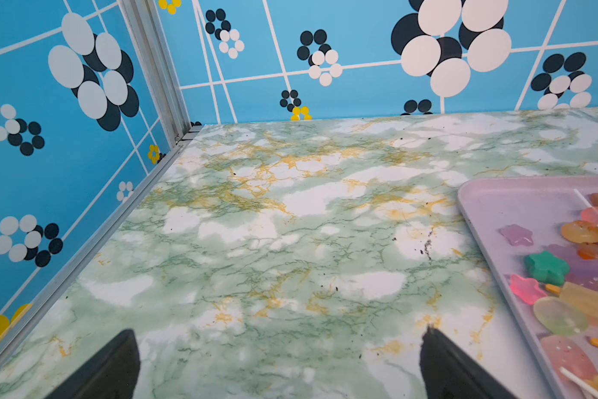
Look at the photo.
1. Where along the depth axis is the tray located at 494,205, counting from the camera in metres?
Around 0.275 m
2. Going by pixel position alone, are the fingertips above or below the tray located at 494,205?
Below
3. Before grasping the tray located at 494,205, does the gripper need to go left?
No
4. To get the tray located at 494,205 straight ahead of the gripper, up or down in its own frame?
Down
